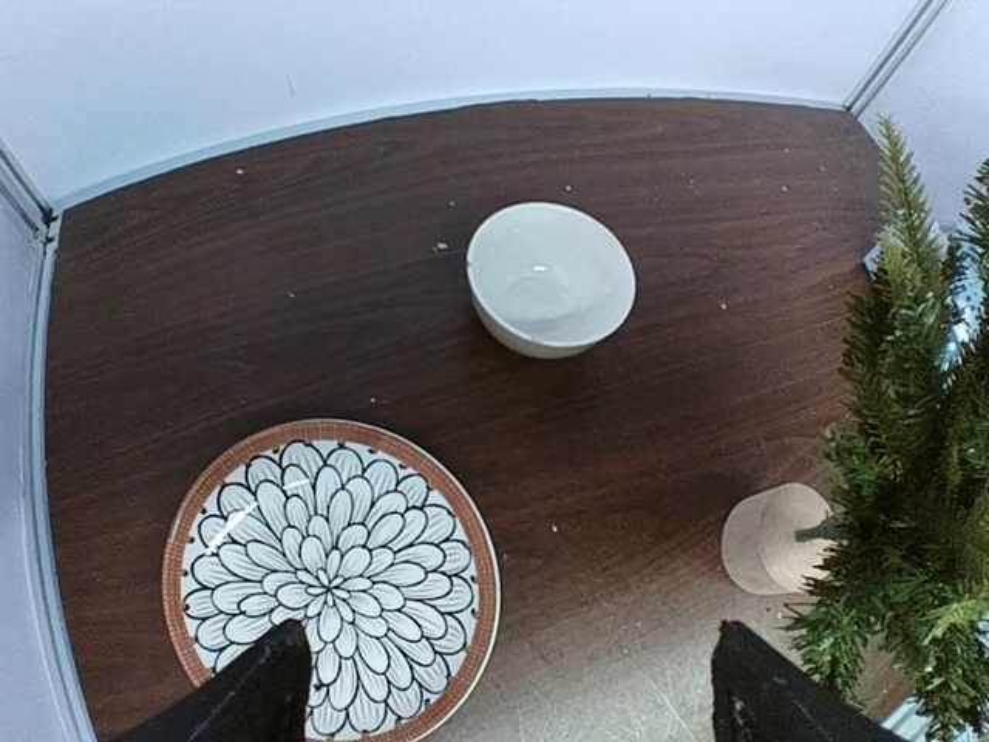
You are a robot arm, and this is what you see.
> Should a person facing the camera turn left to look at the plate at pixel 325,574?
No
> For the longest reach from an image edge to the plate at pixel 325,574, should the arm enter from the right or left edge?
Right
